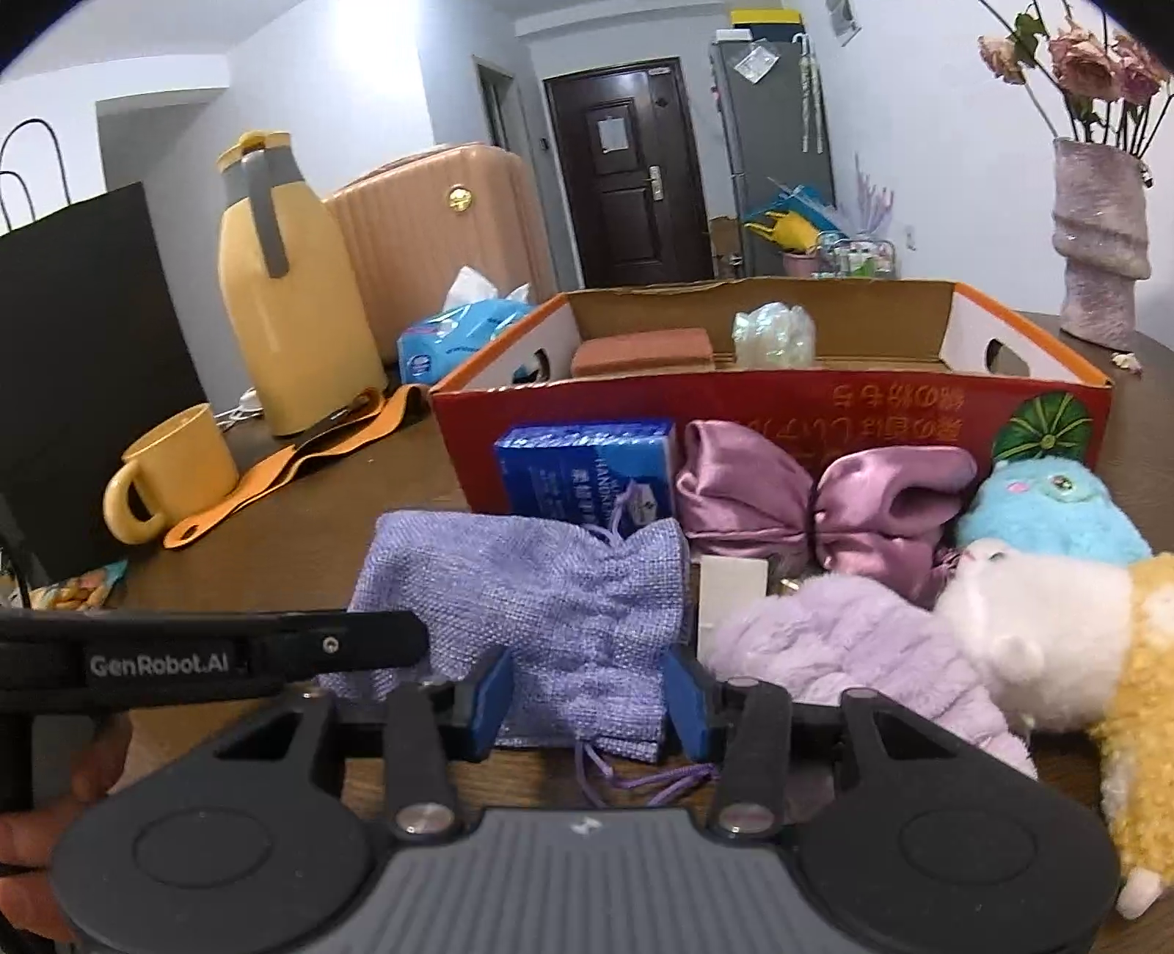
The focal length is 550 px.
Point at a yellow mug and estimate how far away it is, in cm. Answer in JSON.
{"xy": [173, 470], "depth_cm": 35.1}
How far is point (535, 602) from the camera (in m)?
0.170
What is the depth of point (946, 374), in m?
0.184
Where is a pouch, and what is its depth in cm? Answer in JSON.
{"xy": [536, 588], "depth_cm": 17.5}
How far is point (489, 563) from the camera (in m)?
0.181
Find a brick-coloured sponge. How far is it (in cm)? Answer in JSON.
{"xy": [646, 353], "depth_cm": 36.8}
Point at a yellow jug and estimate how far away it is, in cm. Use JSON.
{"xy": [290, 294], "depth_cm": 41.9}
